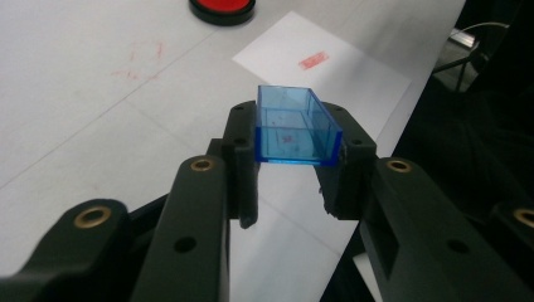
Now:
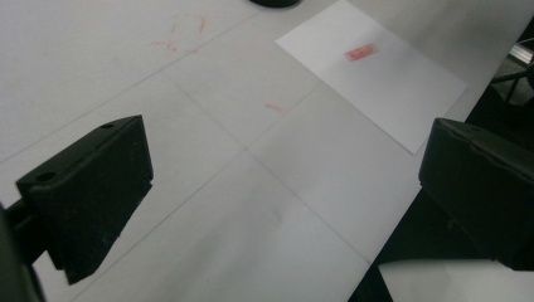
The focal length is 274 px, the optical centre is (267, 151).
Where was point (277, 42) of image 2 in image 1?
[234, 59]
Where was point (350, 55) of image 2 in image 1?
[304, 64]
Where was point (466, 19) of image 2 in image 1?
[404, 20]
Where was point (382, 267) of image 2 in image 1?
[356, 258]
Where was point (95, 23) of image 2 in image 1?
[51, 59]
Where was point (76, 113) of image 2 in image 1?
[42, 152]
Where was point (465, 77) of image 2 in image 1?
[408, 73]
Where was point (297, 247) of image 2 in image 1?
[272, 250]
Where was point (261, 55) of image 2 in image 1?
[220, 74]
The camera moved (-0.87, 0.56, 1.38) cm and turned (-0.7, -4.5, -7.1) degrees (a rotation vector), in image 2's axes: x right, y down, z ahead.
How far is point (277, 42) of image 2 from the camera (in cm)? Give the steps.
Match in image 1: (234, 59)
Lens distortion: small
Corrected for the turn = (234, 59) rotated by (0.7, 4.5, 7.1) degrees = (267, 54)
Shift in y = 54 − 42 = 12 px
Pixels from centre = 54 − 151 = -97 px
Depth = (focal length × move down − pixels from centre × move ahead) ÷ shift = (274 × 0.56 − (-97) × 1.38) ÷ 12 = (153.44 − (-133.86)) ÷ 12 = 287.3 ÷ 12 = 23.9 cm
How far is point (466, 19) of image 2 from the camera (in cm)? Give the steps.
Match in image 1: (404, 20)
Lens distortion: small
Corrected for the turn = (404, 20) rotated by (0.7, 4.5, 7.1) degrees = (449, 30)
Shift in x = 449 − 466 = -17 px
Pixels from centre = 449 − 267 = 182 px
Depth = (focal length × move right − pixels from centre × move ahead) ÷ shift = (274 × (-0.87) − 182 × 1.38) ÷ (-17) = (-238.38 − 251.16) ÷ (-17) = -489.54 ÷ (-17) = 28.8 cm
